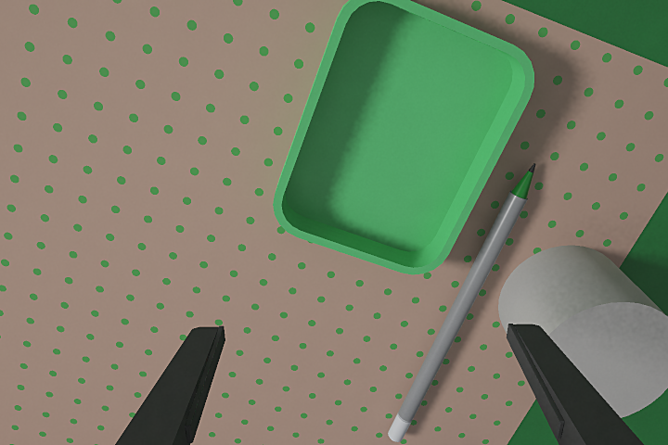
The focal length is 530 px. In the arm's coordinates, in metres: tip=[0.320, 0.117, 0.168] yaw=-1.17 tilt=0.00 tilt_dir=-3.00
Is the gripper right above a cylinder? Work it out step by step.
Cylinder: at (597, 323)
Spot straight below the gripper: (354, 190)
Error right in the picture ≈ 0.085 m
Error up in the picture ≈ -0.035 m
Picture right, in the arm's axes = (cos(yaw), sin(yaw)) = (cos(-1.17), sin(-1.17)) = (0.390, -0.921)
Picture up, in the arm's axes = (-sin(yaw), cos(yaw)) = (0.921, 0.390)
Move = error right × picture right + error up × picture up = 0.085 × (0.390, -0.921) + (-0.035) × (0.921, 0.390) = (0.001, -0.092) m
New position = tip + move = (0.320, 0.117) + (0.001, -0.092) = (0.321, 0.025) m
Length of the move = √(0.001² + (-0.092)²) = 0.092 m
Lined up (within 0.02 m)? 0.092 ≥ 0.02, so no
